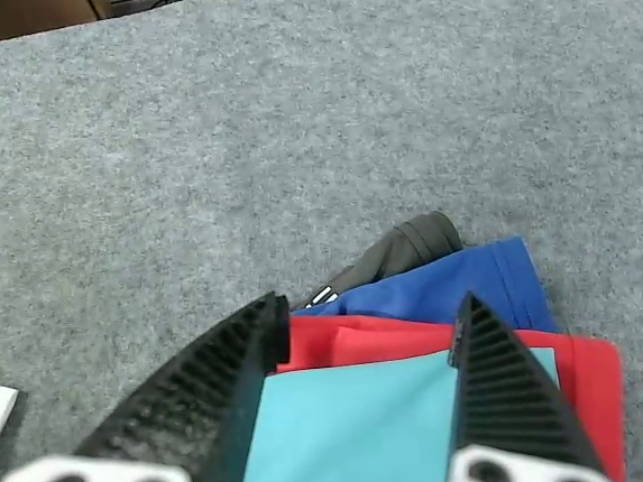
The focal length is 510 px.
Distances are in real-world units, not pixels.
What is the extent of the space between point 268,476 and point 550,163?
0.843 feet

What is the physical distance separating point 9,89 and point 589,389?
0.390 m

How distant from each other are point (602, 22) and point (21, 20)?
0.998 meters

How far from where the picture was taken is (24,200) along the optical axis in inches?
12.71

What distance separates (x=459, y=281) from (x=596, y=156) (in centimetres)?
14.7

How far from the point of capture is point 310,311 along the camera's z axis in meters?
0.273

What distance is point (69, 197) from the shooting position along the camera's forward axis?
0.323m

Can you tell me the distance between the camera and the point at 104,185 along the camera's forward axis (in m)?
0.326

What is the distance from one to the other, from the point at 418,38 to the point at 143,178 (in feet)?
0.695

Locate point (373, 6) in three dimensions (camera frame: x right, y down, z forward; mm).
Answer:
(37, -169, 368)

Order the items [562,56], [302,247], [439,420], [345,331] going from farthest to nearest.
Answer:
[562,56], [302,247], [345,331], [439,420]

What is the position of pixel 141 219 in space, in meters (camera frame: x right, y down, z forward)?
(-0.112, -0.014, 0.320)

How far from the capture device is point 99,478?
75 millimetres

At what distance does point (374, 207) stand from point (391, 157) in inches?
1.47

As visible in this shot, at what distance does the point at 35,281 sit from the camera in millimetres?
307

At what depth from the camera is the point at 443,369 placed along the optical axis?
0.719 feet

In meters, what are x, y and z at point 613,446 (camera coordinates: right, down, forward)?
(0.127, 0.090, 0.222)

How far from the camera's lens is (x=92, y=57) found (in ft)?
1.160

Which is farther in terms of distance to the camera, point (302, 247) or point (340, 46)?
point (340, 46)

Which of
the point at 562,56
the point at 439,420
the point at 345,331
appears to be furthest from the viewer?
the point at 562,56

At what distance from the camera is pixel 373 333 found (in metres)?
0.248

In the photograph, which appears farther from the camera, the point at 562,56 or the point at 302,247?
the point at 562,56
